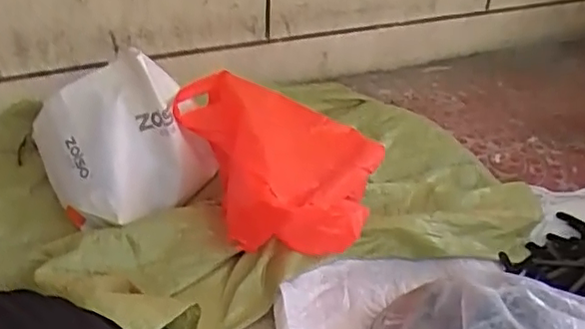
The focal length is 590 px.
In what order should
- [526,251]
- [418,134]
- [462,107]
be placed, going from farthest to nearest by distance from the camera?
[462,107] → [418,134] → [526,251]

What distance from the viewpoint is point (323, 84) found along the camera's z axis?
1.175 meters

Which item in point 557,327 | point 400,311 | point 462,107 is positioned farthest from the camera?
point 462,107

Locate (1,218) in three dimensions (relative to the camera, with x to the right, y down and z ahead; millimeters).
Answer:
(-463, 86, 945)

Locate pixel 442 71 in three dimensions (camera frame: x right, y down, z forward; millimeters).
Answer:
(307, -191, 1214)

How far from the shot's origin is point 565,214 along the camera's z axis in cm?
100.6

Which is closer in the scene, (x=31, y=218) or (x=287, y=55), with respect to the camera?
(x=31, y=218)

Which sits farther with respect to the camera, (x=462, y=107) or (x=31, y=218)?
(x=462, y=107)

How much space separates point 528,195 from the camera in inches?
40.00

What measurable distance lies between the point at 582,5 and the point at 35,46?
1.157 metres

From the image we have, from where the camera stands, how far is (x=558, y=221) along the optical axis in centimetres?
101.0

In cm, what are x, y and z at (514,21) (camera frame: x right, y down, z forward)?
(48.1, -31.0, 128.7)

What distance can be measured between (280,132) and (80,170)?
0.306 m

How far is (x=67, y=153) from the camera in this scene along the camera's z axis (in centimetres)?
90.3

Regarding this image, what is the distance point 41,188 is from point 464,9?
0.824 m

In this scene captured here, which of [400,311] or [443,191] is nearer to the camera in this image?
[400,311]

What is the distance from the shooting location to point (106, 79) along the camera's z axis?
90.4 cm

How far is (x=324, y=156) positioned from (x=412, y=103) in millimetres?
430

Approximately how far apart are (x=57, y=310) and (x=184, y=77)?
29.41 inches

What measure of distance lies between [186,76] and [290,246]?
42.2 cm

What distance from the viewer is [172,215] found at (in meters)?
0.926

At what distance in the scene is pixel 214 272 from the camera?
89.9 cm

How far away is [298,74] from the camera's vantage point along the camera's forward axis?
1177mm
